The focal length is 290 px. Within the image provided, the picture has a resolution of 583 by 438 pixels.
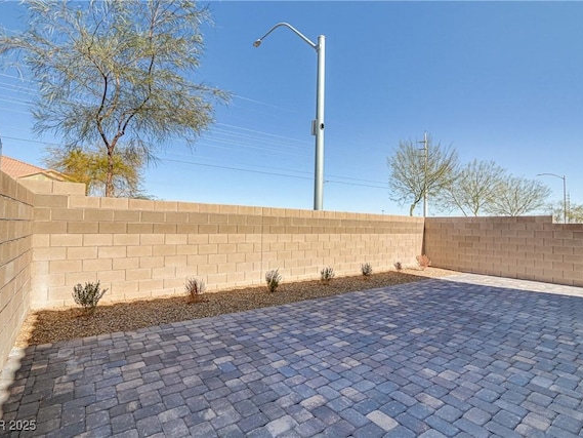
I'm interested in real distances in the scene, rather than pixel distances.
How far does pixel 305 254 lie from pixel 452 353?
4607 millimetres

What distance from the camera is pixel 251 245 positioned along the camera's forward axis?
6.66 m

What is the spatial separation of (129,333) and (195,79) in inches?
234

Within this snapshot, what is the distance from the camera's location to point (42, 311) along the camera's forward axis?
448cm

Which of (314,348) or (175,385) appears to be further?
(314,348)

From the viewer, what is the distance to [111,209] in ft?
16.5

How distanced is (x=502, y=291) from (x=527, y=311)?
1741 mm

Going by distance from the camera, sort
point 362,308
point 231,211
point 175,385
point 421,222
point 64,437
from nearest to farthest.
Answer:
point 64,437, point 175,385, point 362,308, point 231,211, point 421,222

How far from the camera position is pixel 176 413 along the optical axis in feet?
7.06

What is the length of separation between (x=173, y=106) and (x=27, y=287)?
4796 millimetres

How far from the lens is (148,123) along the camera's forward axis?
7.39m

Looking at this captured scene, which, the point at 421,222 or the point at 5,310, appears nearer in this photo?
the point at 5,310

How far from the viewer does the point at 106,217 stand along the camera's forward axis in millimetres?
4995

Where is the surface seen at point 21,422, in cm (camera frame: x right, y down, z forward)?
(-179, 135, 206)

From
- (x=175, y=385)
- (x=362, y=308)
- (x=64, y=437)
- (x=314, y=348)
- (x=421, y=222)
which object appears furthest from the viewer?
(x=421, y=222)

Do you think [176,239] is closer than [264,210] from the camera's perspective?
Yes

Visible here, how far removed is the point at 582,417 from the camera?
2.06 m

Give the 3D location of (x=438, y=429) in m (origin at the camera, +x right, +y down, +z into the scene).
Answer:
(1.00, 1.44, 1.96)

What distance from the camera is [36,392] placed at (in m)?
2.43

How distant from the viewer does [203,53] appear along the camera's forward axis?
23.7 ft

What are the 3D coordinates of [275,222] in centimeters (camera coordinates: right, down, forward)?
(-37, 8, 699)

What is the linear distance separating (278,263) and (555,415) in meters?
5.51

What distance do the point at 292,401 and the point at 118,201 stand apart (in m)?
4.37
